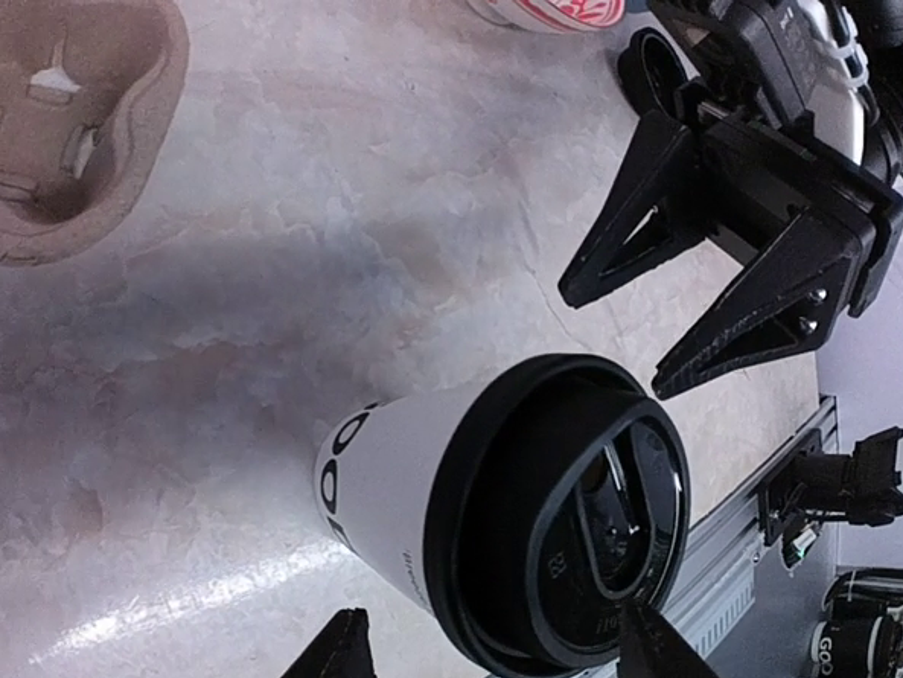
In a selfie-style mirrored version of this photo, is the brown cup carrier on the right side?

yes

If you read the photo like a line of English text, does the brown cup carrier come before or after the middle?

before

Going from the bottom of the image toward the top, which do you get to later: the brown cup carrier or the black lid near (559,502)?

the brown cup carrier

